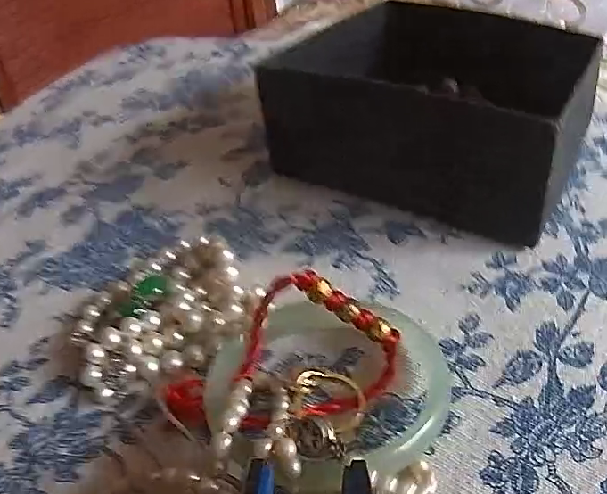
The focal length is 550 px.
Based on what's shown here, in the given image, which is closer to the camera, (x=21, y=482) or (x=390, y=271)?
(x=21, y=482)

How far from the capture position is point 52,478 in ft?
0.485

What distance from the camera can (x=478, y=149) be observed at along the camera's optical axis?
0.622 ft

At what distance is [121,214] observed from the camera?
0.834ft

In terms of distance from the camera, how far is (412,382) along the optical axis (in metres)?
0.162

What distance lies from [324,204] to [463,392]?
0.110m

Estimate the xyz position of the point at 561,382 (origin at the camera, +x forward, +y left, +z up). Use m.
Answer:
(0.156, -0.082, -0.040)

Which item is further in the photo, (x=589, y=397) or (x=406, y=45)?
(x=406, y=45)

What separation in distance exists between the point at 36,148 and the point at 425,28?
0.838 ft

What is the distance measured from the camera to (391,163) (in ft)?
0.715

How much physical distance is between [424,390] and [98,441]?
0.340 ft

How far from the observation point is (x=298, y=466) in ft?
0.435

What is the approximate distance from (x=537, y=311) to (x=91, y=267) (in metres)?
0.181

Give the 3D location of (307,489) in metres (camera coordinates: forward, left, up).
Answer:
(0.130, -0.001, -0.061)

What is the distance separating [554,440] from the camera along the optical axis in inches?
5.55

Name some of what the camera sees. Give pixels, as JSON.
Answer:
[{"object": "red cord", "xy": [339, 300]}, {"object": "pale green bangle", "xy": [423, 412]}]

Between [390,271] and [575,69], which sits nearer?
[390,271]

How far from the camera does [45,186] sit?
0.291 metres
